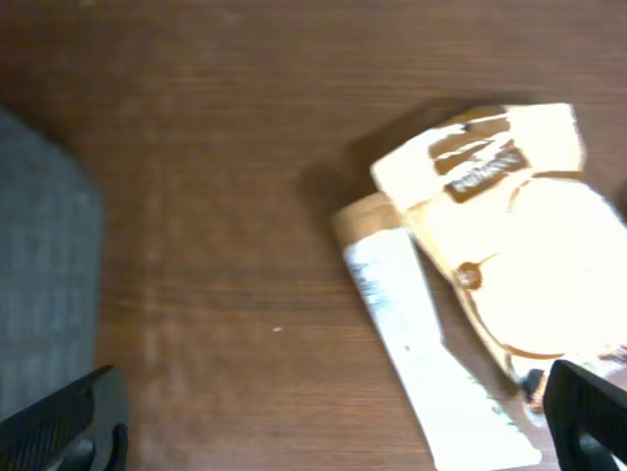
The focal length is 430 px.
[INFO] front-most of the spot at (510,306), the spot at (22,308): spot at (22,308)
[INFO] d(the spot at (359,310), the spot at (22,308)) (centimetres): 22
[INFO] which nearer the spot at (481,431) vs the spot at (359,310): spot at (481,431)
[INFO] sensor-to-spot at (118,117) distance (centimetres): 37
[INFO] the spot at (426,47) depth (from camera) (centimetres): 36
